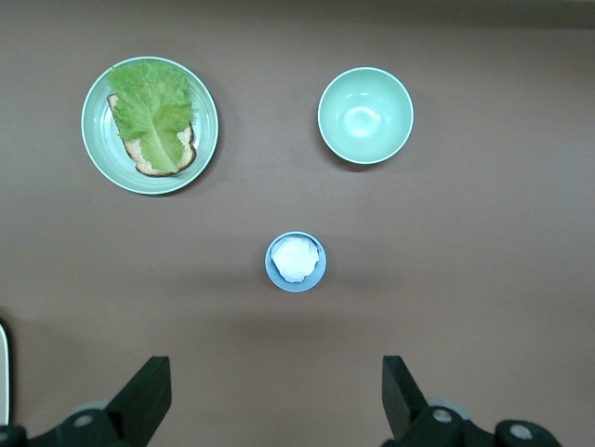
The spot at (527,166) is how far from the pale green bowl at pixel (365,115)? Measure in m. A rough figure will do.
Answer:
0.27 metres.
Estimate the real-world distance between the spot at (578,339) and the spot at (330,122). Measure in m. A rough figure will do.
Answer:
0.54 metres.
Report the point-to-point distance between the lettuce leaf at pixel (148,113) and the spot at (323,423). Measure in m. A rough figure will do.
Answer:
0.55 metres.
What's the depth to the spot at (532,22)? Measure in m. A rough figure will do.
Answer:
0.55 metres.
